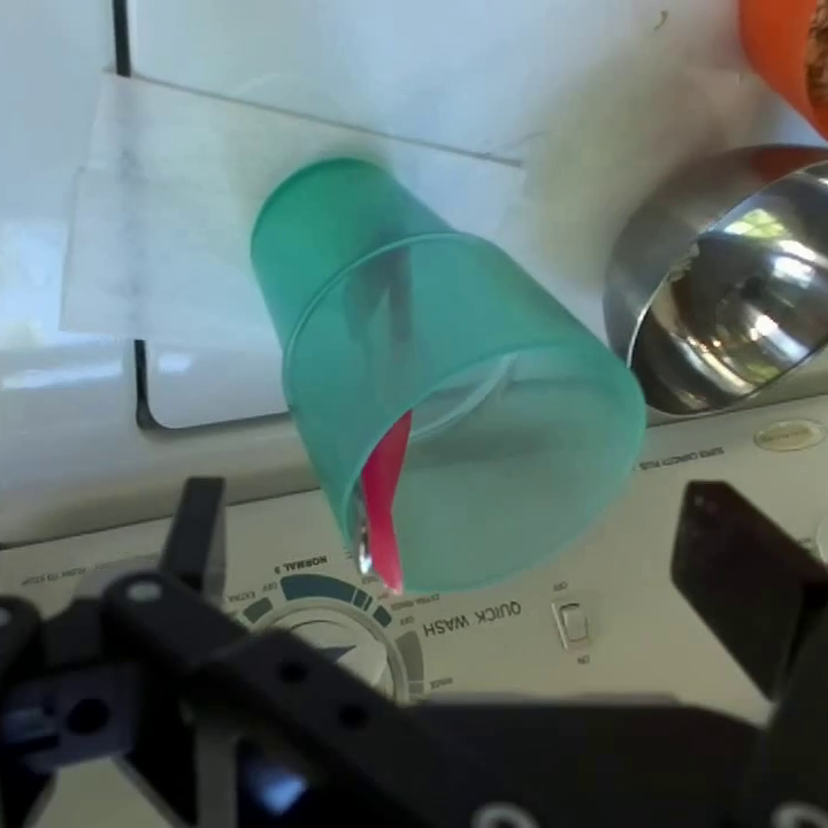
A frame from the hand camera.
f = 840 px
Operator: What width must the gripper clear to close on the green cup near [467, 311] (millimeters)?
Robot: 82
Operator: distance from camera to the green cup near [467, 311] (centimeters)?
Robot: 21.2
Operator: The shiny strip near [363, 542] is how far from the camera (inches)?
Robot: 8.1
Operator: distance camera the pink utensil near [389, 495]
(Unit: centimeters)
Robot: 21.7
